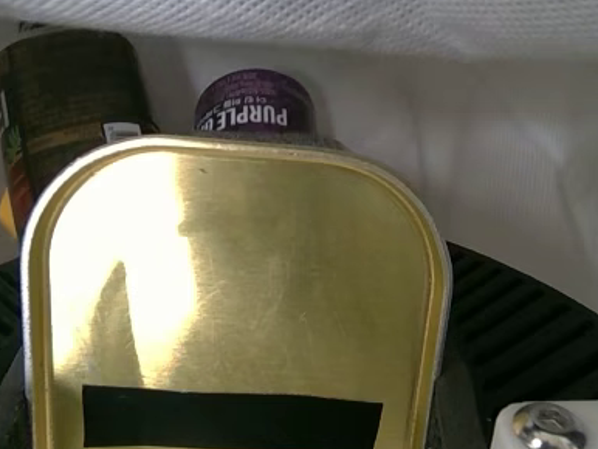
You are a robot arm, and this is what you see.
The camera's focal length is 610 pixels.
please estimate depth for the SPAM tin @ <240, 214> Roughly 8.0 centimetres
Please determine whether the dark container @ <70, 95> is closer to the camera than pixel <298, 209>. No
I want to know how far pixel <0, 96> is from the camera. Roughly 25.4 centimetres
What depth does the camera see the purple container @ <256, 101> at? Roughly 25.2 centimetres
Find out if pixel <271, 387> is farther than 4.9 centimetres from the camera Yes
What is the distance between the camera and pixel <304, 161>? Roughly 7.9 centimetres
